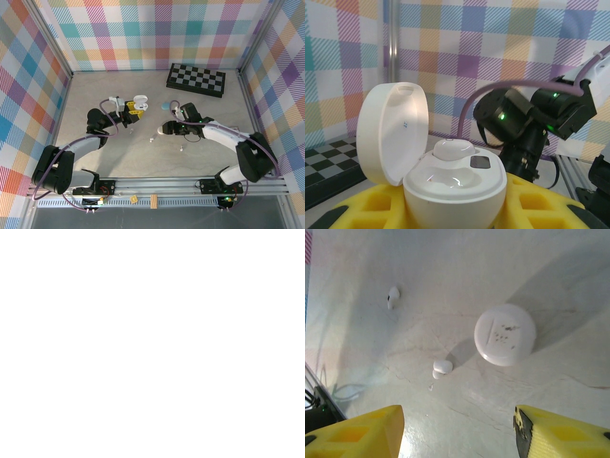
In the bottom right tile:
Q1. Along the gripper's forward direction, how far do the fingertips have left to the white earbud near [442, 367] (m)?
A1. about 0.093m

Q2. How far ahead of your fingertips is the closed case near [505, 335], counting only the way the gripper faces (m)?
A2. about 0.060m

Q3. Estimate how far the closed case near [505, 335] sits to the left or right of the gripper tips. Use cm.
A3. right: 3.5cm

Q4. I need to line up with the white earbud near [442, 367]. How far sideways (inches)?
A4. left: 0.6in

